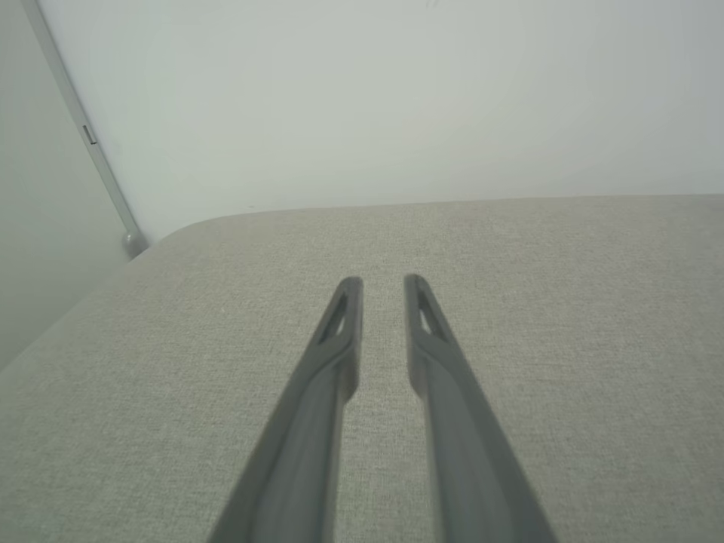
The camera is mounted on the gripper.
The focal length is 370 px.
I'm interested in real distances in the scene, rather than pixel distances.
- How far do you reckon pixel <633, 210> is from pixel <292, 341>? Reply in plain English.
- The segment joining pixel <633, 210> and pixel <292, 341> has a length of 41.7 cm.
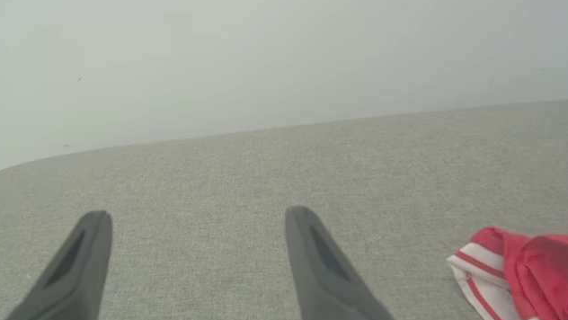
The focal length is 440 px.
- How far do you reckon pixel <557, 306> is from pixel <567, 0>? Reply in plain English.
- The segment joining pixel <557, 306> and pixel <567, 0> has a length of 58.8 cm.
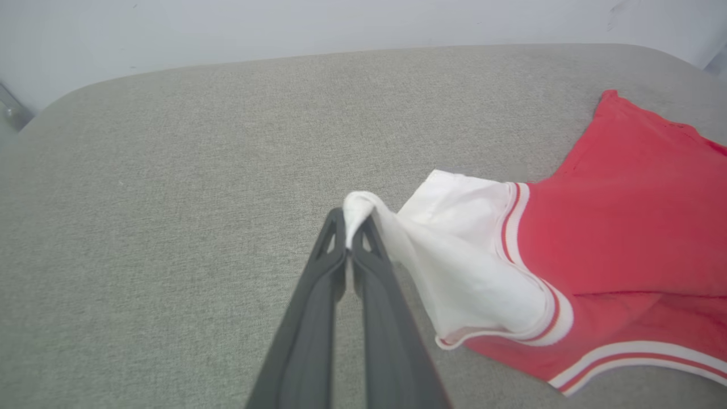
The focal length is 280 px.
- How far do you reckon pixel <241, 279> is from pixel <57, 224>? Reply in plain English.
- The segment joining pixel <241, 279> and pixel <57, 224> has a length of 17.6 cm.
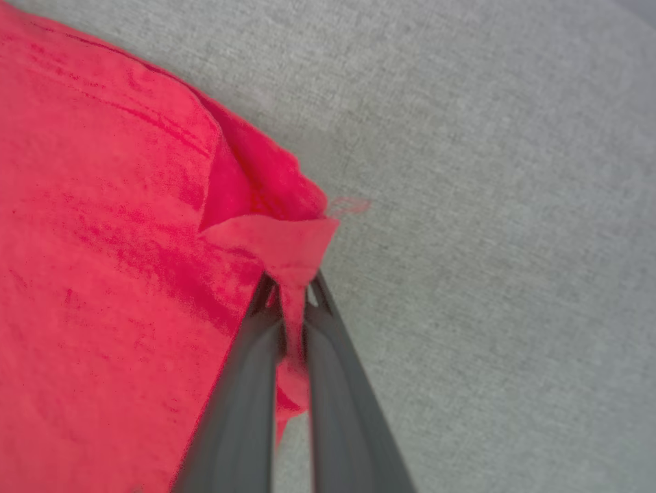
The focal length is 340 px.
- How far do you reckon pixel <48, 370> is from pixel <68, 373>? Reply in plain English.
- The segment joining pixel <48, 370> and pixel <68, 373> has a length of 0.9 cm.
